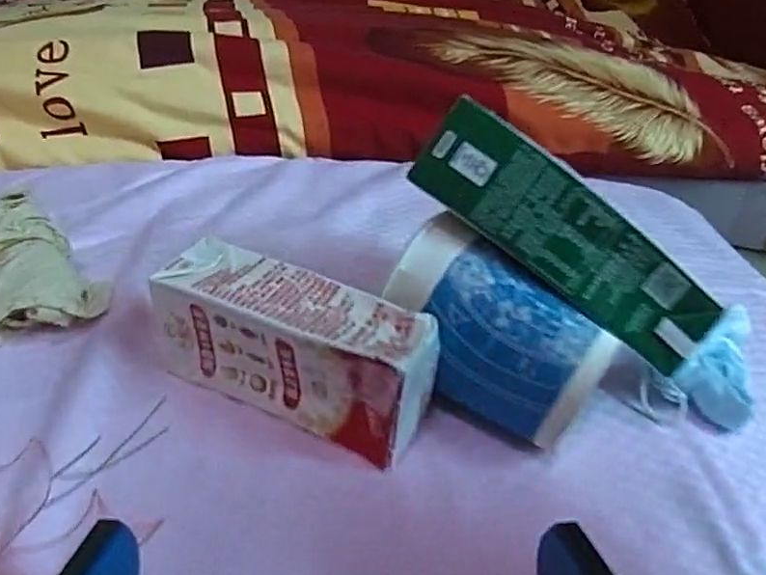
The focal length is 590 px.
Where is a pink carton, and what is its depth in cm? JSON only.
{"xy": [296, 354], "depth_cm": 20.6}
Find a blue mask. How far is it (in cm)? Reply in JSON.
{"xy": [719, 363], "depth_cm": 24.0}
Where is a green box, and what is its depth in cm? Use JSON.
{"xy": [562, 234], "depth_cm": 19.7}
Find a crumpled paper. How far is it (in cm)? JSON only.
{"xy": [25, 266], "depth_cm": 25.5}
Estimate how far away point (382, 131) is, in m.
0.47
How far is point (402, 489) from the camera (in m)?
0.21
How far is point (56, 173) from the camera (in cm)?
41.6
